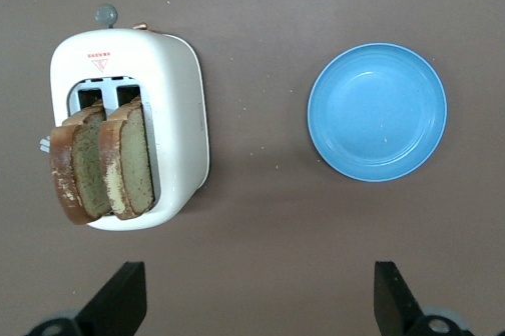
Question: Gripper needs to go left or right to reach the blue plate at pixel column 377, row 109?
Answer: right

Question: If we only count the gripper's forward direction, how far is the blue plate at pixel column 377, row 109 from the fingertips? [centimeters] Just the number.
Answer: 40.6

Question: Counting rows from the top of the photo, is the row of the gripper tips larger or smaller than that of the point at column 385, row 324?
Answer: smaller

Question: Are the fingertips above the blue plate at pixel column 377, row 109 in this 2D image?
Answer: no

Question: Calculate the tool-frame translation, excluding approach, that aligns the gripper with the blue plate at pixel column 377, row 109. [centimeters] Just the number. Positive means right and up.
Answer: (14.2, 4.6)

